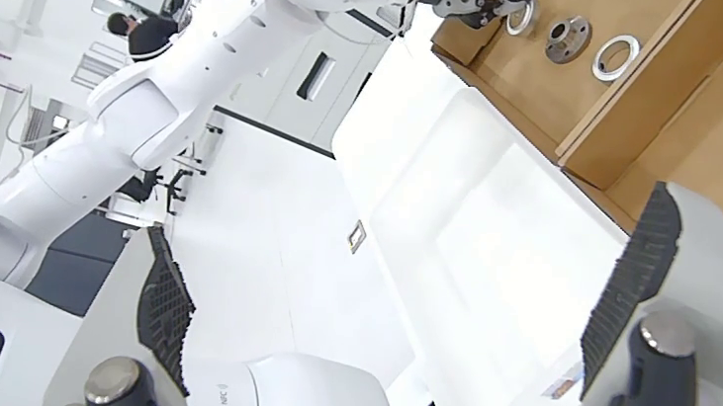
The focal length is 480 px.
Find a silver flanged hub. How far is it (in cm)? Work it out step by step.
Location: (569, 35)
Opposite edges: (548, 57), (585, 20)
Size in pixels = sqrt((585 - 548)^2 + (57 - 20)^2) = 52 px
Physical size ≈ 5.6 cm
Depth = focal length * physical size / size in pixels = 480 * 5.6 / 52 = 51.7 cm
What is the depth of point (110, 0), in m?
5.164
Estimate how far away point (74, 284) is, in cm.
377.0
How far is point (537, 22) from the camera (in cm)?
58.4
